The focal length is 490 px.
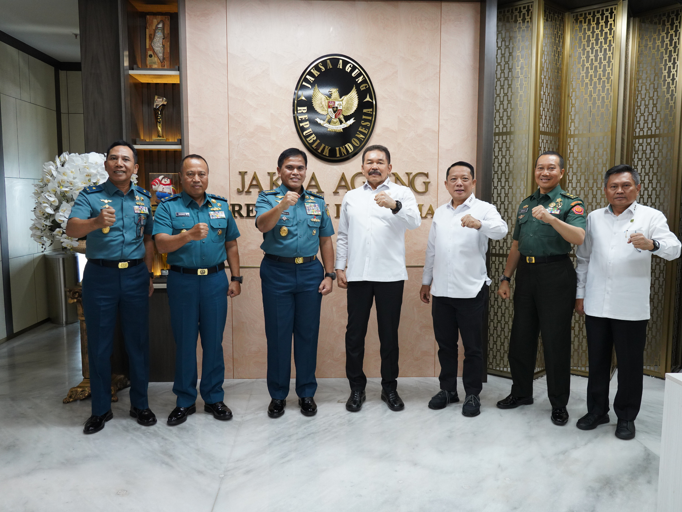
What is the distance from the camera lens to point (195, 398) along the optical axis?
3.35 metres

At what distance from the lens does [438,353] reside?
3475 millimetres

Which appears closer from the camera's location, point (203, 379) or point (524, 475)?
point (524, 475)

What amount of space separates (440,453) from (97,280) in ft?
7.68

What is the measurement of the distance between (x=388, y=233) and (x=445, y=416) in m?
1.31

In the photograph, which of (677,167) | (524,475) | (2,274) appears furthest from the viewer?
(2,274)

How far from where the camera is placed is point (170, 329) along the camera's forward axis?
398cm

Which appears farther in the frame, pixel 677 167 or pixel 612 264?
pixel 677 167

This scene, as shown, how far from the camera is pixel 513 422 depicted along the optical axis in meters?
3.25

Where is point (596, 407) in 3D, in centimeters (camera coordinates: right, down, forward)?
(166, 98, 315)

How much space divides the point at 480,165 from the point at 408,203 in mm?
912

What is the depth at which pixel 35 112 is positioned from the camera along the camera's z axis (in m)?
6.04

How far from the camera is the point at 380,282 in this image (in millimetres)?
3394

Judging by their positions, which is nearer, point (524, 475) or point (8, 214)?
point (524, 475)

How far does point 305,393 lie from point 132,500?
1.30m

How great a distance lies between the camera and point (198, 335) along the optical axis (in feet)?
11.4

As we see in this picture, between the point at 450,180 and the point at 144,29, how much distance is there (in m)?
2.78

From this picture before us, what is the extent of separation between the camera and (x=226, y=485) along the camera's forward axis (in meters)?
2.53

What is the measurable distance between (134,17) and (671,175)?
4.52 meters

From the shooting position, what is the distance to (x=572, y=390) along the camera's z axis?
3.82m

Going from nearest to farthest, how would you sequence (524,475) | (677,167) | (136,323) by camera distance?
1. (524,475)
2. (136,323)
3. (677,167)

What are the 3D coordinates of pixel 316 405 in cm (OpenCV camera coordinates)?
(-17, 106, 350)

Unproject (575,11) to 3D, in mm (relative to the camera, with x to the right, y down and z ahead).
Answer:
(1923, -2002, 3965)
